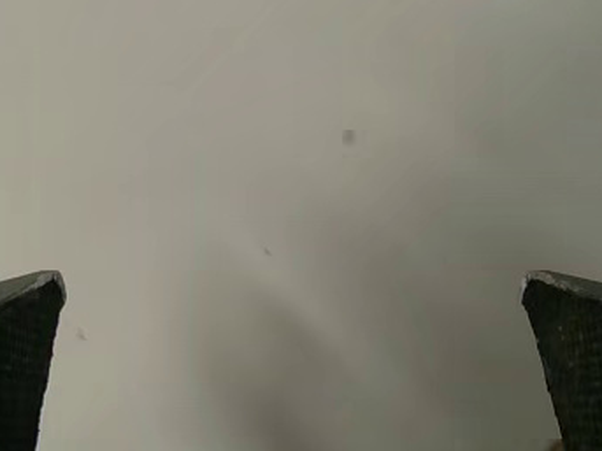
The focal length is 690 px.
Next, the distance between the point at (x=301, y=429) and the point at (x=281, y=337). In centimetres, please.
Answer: 2.5 centimetres.
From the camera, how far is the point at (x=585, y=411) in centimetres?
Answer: 8.9 centimetres.
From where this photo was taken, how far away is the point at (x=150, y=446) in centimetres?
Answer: 17.6 centimetres.
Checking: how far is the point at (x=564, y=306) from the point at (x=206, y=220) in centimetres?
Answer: 13.0 centimetres.
